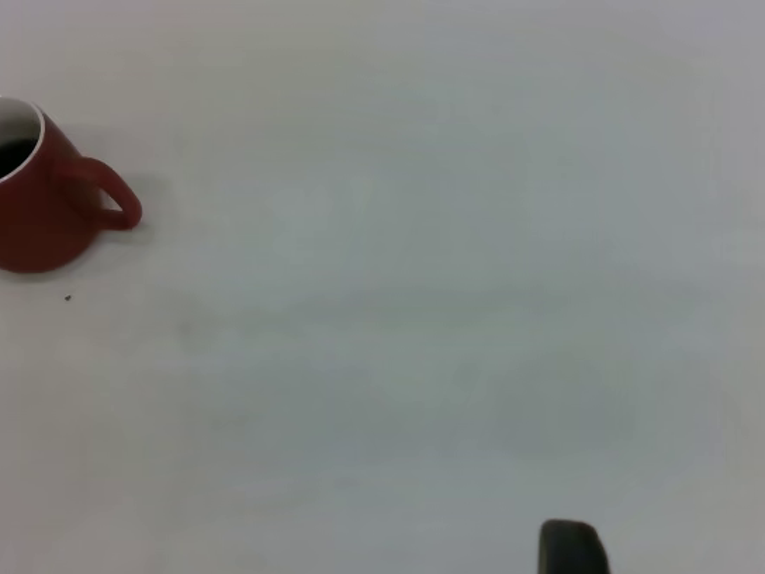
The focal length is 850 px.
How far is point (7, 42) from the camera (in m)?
0.68
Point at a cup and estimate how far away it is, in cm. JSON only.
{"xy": [24, 211], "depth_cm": 52.8}
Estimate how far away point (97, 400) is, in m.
0.53
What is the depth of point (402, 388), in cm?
52.4
